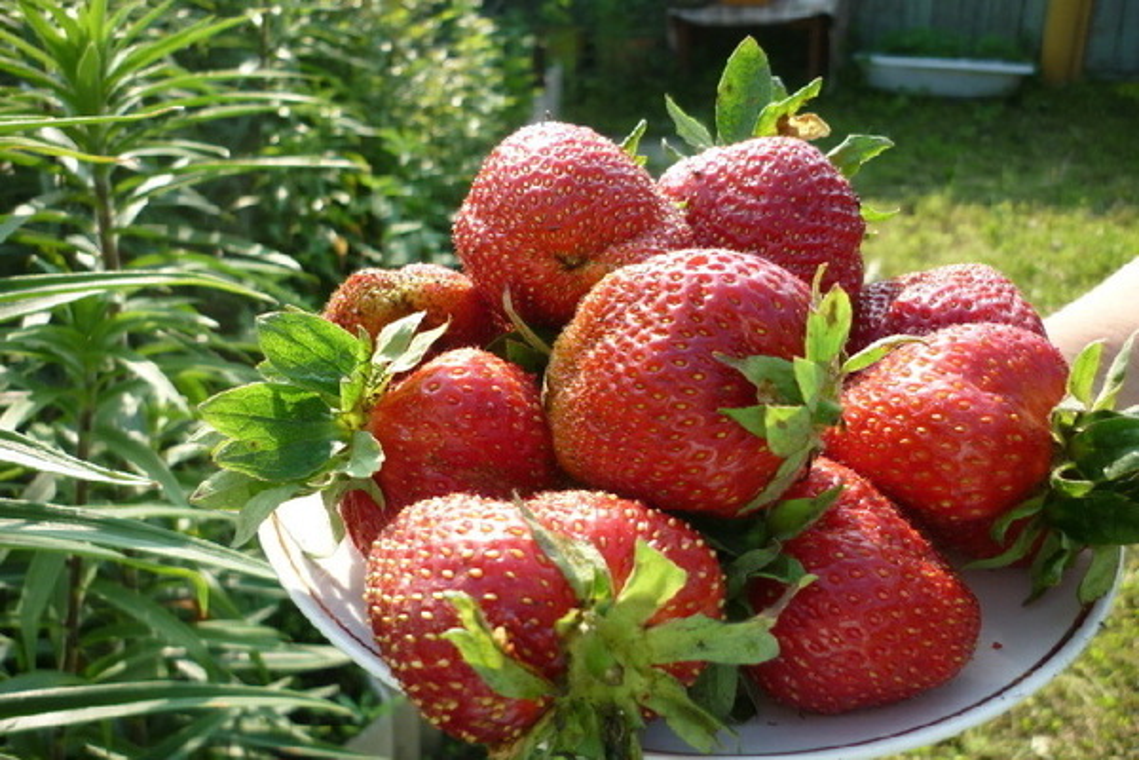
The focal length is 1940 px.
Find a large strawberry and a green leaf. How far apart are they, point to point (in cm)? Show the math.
Large strawberry: pixel (684, 382), depth: about 32.0 cm
Green leaf: pixel (270, 415), depth: about 33.5 cm
Offset in the image plane: about 7.1 cm
Depth offset = 33.5 - 32.0 = 1.5 cm
Distance = sqrt(offset in the image plane^2 + depth offset^2) = sqrt(7.1^2 + 1.5^2) = 7.3 cm
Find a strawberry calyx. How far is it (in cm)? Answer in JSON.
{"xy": [304, 415], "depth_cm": 33.8}
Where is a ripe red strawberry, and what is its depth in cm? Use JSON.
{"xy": [538, 616], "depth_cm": 29.8}
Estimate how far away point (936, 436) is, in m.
0.340
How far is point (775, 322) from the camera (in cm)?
32.2
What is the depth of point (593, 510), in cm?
31.3
